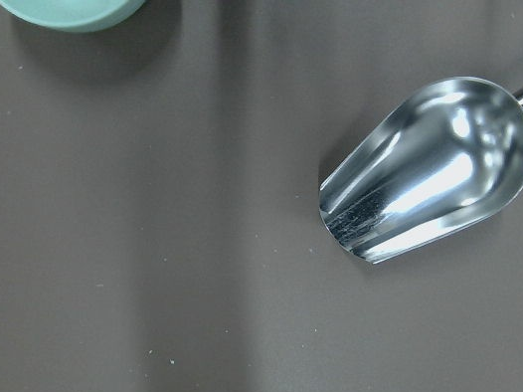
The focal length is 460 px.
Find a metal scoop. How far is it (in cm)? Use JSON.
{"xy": [448, 158], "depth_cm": 32.2}
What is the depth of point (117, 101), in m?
0.359
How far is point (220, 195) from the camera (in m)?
0.359
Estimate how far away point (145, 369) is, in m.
0.374
